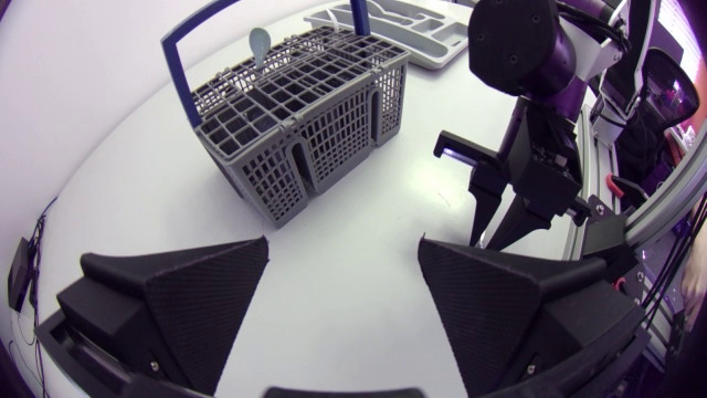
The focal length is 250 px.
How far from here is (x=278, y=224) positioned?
0.257 meters

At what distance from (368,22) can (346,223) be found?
234 millimetres

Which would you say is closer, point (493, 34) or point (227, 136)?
point (493, 34)

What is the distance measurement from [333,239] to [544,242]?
25.0 centimetres

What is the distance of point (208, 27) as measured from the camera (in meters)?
0.537

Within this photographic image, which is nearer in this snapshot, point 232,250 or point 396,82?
point 232,250

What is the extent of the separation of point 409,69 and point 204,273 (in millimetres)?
470

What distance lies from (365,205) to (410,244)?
6.6 centimetres

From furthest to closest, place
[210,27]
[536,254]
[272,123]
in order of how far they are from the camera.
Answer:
[210,27], [536,254], [272,123]

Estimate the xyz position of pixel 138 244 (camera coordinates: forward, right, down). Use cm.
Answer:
(25.9, -28.9, 9.1)

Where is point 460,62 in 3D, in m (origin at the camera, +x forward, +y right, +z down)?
(0.444, 0.246, -0.248)

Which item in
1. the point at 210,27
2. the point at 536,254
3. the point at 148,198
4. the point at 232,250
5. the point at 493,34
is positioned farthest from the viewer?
the point at 210,27

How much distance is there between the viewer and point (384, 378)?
168 millimetres

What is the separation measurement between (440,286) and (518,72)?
0.385 feet

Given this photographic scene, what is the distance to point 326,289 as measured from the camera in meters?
0.223

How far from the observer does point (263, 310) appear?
8.37 inches

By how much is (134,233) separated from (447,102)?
0.530m

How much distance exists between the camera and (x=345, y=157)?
0.893 ft

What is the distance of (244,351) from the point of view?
187mm

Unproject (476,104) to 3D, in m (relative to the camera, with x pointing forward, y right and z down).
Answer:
(0.361, 0.222, -0.126)

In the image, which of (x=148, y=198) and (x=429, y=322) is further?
(x=148, y=198)

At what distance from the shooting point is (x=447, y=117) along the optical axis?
34.5 cm

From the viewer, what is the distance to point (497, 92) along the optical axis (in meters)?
0.380
